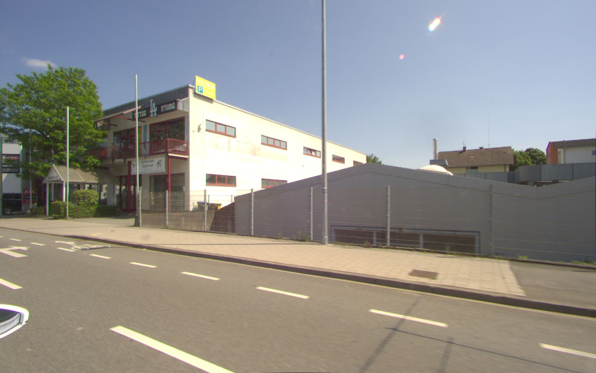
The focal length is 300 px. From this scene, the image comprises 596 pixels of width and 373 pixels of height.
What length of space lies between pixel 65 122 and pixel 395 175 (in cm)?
2277

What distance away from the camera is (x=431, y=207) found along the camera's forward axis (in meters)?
12.6

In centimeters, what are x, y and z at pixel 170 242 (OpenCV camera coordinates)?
(-419, 157, 997)

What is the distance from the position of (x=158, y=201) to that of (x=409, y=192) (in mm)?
11390

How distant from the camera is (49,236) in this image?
11.8 meters

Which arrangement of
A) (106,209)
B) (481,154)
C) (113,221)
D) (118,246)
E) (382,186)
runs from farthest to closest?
(481,154)
(106,209)
(113,221)
(382,186)
(118,246)

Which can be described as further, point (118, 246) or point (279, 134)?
point (279, 134)

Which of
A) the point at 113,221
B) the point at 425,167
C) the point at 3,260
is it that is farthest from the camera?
the point at 113,221

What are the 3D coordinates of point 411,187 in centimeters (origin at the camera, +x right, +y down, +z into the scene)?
(484, -19, 1300)

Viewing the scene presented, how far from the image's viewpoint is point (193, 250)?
8.72m

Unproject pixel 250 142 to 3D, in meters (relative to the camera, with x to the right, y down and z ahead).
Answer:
(-4.27, -4.25, 27.40)

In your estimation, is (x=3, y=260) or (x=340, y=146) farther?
(x=340, y=146)

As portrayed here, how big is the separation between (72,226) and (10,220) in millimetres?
7384

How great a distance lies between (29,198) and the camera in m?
26.3

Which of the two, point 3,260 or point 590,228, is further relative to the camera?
point 590,228

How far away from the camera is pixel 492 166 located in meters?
58.1

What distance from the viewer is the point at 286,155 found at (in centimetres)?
3232

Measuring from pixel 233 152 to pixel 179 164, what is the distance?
4630mm

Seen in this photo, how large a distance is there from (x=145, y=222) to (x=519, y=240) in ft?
53.2

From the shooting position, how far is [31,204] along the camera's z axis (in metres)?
26.3

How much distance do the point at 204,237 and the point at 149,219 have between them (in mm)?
6088

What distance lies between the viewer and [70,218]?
18950 mm

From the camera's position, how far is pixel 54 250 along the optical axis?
867 centimetres
